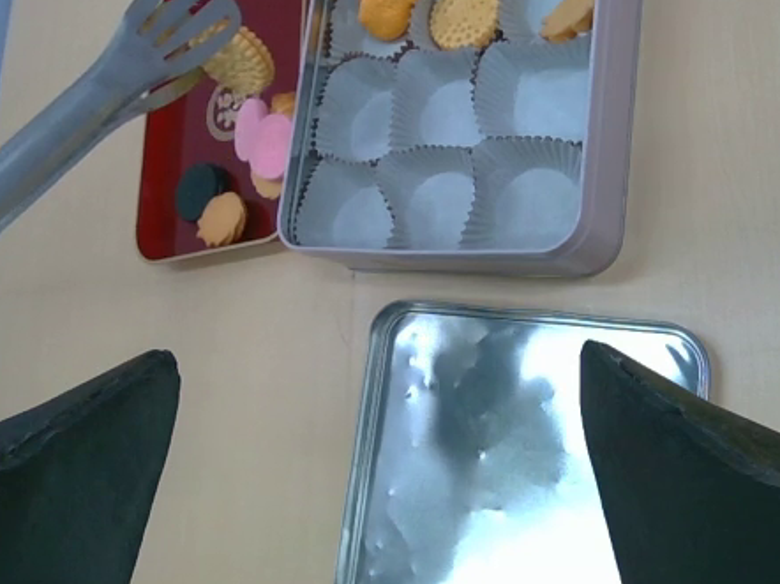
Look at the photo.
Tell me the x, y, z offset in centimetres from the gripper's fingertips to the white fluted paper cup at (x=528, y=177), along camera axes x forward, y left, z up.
[21.9, -7.3, 7.1]
